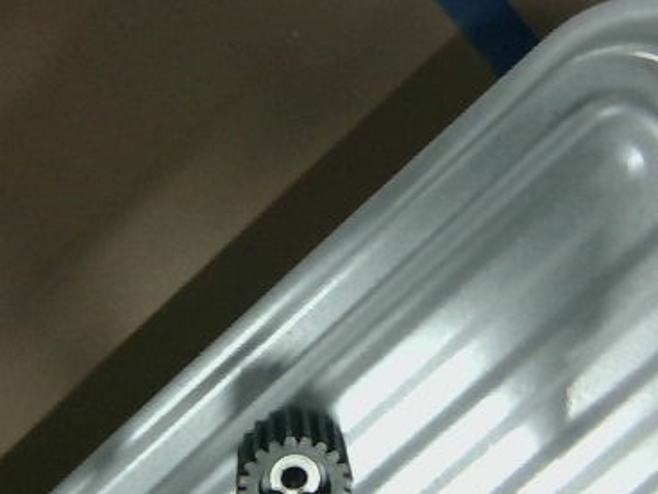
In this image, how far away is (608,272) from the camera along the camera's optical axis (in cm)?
16.0

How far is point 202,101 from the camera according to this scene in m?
0.15

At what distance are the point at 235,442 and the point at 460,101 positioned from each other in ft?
0.26

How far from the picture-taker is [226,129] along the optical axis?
0.15m

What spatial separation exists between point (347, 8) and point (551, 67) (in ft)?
0.12

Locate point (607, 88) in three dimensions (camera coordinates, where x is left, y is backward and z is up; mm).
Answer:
(-51, -152, 29)

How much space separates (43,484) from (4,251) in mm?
47

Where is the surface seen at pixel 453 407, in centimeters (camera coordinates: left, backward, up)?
(-2.4, -16.5, -3.1)

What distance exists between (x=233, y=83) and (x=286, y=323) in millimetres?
46

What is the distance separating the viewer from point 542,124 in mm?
153

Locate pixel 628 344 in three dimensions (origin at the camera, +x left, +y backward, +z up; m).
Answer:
(-0.058, -0.164, -0.019)

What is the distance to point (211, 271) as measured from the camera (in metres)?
0.16

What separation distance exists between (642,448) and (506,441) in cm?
2.8

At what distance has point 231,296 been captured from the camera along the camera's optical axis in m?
0.16

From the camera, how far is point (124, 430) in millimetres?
151

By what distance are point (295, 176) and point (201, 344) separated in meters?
0.04

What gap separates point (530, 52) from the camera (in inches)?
5.48

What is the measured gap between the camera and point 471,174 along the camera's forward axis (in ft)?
0.51
